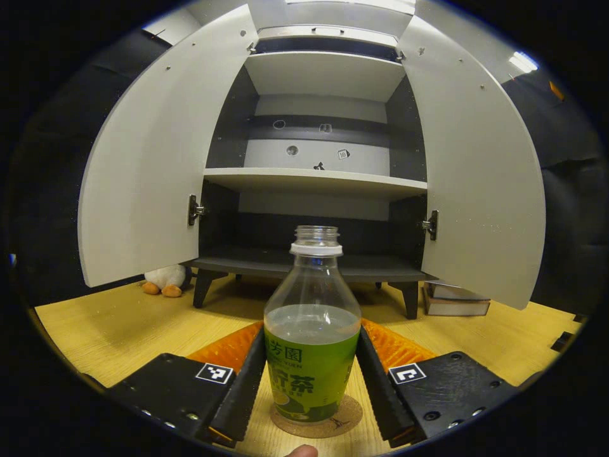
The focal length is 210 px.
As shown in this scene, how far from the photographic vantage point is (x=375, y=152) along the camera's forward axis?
1.989 ft

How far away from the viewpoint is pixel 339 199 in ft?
1.97

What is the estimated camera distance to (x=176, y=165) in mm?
262

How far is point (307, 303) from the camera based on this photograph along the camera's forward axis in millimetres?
103

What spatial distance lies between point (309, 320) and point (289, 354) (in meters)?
0.03

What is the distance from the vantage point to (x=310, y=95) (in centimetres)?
59.2

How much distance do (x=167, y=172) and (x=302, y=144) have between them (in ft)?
1.54

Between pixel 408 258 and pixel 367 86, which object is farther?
pixel 367 86

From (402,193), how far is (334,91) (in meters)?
0.49

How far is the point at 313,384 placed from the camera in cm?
9.1

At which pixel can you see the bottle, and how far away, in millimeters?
(311,343), 91 millimeters

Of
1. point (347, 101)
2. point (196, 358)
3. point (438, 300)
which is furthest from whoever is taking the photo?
point (347, 101)

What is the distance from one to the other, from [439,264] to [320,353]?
310 millimetres

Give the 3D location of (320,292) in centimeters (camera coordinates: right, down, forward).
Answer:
(0.8, 3.9, 10.6)

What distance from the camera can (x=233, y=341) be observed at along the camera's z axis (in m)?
0.10

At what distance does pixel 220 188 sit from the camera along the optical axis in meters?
0.45

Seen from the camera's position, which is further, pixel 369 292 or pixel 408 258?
pixel 369 292

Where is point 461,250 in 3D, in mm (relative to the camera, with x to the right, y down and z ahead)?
(237, 37, 243)

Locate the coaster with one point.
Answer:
[345, 420]
